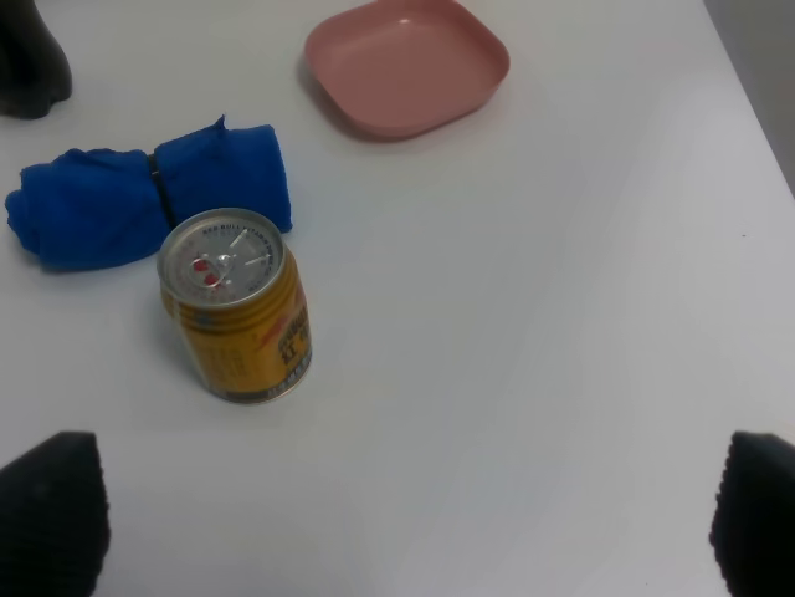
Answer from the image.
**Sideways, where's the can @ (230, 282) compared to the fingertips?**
8.1 centimetres to the left.

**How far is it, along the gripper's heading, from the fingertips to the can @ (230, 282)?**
23.0 centimetres.

